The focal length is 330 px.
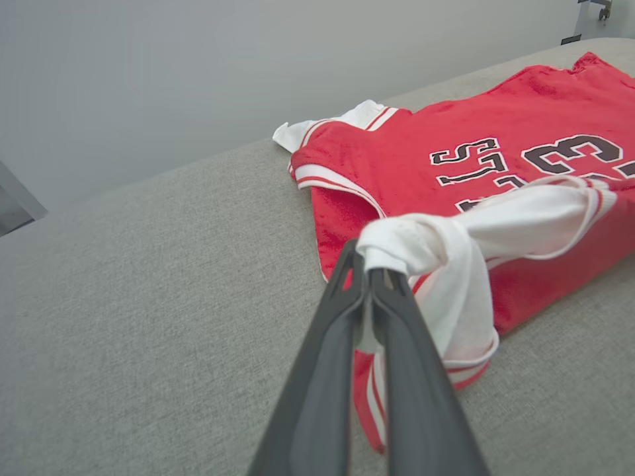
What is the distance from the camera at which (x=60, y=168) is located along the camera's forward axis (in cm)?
58.0

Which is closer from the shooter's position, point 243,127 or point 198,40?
point 198,40

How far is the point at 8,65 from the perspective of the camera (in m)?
0.468

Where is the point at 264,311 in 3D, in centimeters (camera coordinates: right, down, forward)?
(-3.3, 4.6, 20.9)

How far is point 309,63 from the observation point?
0.568 metres

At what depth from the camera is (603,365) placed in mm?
147

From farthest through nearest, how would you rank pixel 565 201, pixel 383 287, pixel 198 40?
pixel 198 40 > pixel 565 201 > pixel 383 287

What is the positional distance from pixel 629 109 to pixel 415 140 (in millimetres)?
217

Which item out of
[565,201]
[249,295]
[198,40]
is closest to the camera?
[565,201]

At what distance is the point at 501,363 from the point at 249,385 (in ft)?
0.439

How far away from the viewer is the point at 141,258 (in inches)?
10.72

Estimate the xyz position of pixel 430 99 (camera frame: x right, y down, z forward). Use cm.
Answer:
(14.3, -17.6, 38.8)

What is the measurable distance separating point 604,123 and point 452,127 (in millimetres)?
140

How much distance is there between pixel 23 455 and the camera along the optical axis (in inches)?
7.15

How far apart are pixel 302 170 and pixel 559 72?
1.128 feet

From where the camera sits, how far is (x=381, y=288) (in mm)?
79

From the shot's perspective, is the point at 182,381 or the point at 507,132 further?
the point at 507,132

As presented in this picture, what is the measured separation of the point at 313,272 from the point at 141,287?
128 mm

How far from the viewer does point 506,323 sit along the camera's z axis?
6.50 inches

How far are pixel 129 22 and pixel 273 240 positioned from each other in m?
0.451

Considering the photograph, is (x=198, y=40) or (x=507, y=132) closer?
(x=507, y=132)

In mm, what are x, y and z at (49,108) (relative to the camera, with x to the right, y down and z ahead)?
(-411, -200, 518)

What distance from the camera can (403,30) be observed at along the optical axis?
0.572m
